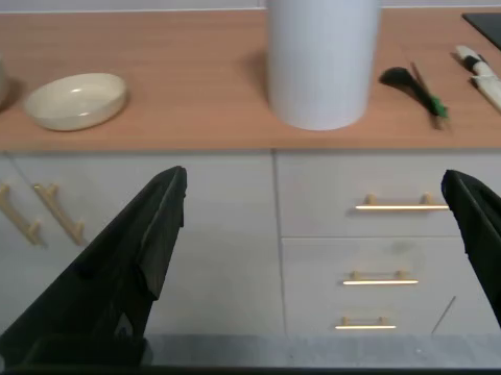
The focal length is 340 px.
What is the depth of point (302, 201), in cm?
49.9
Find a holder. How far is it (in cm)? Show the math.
Location: (323, 63)
Opposite edges: (267, 65), (372, 65)
Size in pixels = 372 − 267 = 105 px
Real size ≈ 11.7 cm
Depth = focal length × real size / size in pixels = 340 × 11.7 / 105 = 37.9 cm
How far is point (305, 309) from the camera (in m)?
0.753
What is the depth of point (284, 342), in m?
0.924
